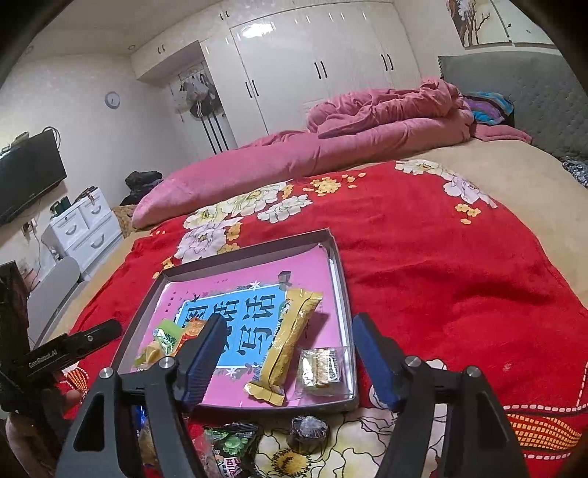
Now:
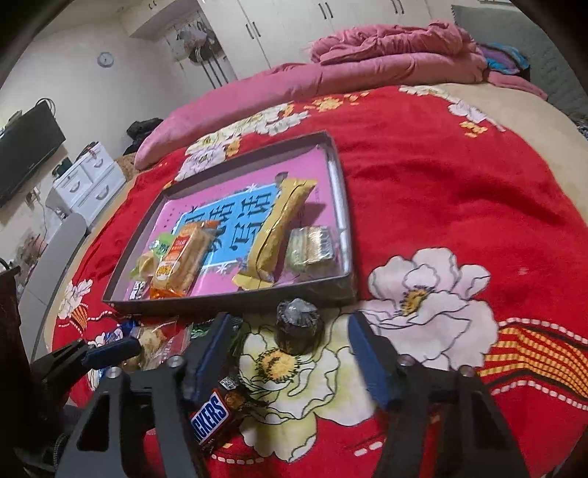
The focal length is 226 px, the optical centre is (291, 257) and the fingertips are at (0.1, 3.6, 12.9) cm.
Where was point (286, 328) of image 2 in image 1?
[300, 439]
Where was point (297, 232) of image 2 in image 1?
[307, 354]
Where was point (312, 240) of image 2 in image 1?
[321, 363]
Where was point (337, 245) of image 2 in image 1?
[342, 361]
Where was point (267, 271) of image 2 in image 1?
[279, 385]
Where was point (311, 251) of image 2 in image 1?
[320, 374]
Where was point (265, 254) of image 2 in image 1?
[277, 371]
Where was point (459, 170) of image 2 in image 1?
[459, 271]
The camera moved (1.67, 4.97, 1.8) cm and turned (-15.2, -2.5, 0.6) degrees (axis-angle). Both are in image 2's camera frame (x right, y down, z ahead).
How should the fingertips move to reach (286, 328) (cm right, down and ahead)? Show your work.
In image 1: (300, 439)
Lens distortion: too large to triangulate
Depth by eye ≈ 13.5 cm
Right of the camera ≈ -0.3 cm
Down from the camera ≈ 4.4 cm
Offset = (right, down, depth) − fingertips = (-0.3, 4.4, 13.5) − (0.1, 3.6, 12.9) = (-0.4, 0.8, 0.6) cm
Between the fingers? yes
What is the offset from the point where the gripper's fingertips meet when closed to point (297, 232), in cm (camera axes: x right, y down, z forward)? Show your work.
In image 1: (307, 354)
Lens distortion: too large to triangulate
Depth by eye ≈ 17.0 cm
Right of the camera = (x − centre x) × depth ÷ focal length = (297 − 291) × 17.0 ÷ 226 = 0.5 cm
Down from the camera = (y − centre y) × depth ÷ focal length = (232 − 257) × 17.0 ÷ 226 = -1.9 cm
Offset = (right, down, depth) − fingertips = (0.5, -1.9, 17.0) − (0.1, 3.6, 12.9) = (0.4, -5.5, 4.1) cm
Between the fingers? no
